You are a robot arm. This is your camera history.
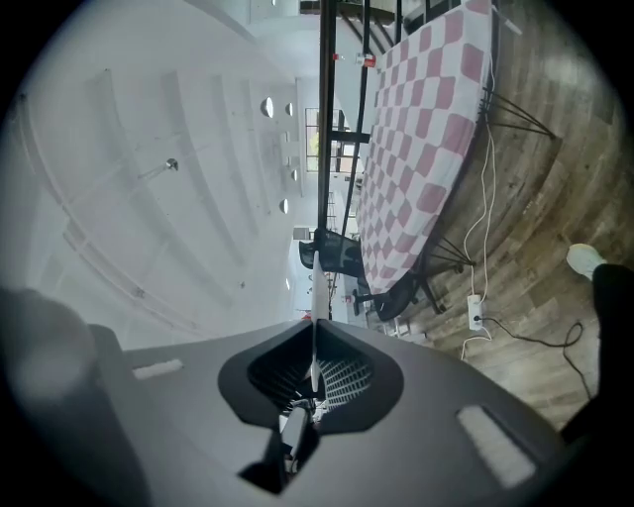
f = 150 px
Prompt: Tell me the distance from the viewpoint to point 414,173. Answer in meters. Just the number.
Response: 0.388

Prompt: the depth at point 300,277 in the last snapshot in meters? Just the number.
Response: 6.158

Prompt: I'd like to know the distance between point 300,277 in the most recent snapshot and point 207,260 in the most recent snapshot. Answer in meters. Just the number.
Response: 3.623

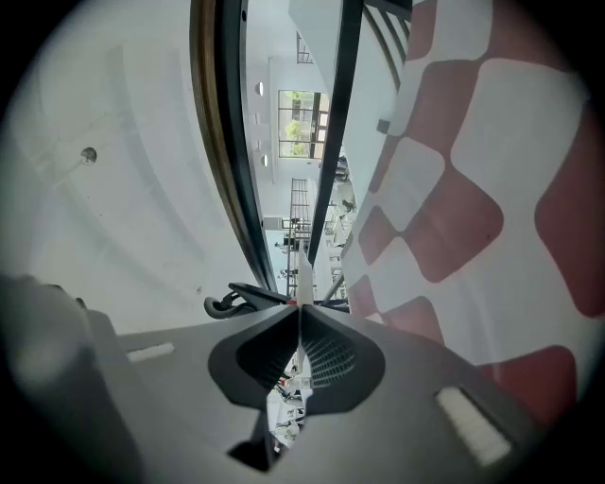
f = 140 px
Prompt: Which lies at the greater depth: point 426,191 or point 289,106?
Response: point 289,106

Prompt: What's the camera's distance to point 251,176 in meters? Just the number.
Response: 0.297

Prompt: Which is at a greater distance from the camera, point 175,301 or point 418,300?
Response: point 175,301

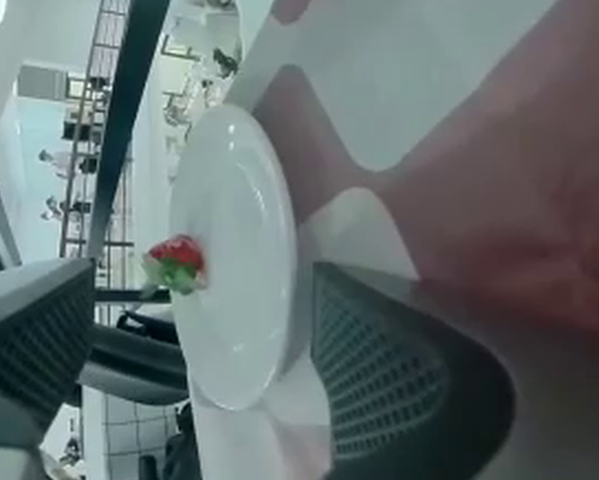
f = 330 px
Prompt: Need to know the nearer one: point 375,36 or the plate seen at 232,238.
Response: point 375,36

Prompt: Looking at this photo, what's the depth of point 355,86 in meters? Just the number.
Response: 0.106

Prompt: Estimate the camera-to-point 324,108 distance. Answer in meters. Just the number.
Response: 0.119

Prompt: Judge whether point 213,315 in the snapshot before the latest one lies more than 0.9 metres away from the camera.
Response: No.

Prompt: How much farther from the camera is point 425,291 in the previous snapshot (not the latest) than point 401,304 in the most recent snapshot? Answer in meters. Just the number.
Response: 0.023

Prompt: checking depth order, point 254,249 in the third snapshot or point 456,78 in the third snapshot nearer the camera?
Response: point 456,78 in the third snapshot

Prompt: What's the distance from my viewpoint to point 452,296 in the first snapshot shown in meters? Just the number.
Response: 0.952

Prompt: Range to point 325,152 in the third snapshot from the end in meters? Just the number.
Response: 0.881

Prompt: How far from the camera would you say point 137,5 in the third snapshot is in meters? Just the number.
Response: 0.187

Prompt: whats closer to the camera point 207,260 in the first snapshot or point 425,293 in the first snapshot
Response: point 425,293 in the first snapshot

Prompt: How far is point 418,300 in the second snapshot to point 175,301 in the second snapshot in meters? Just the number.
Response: 4.091

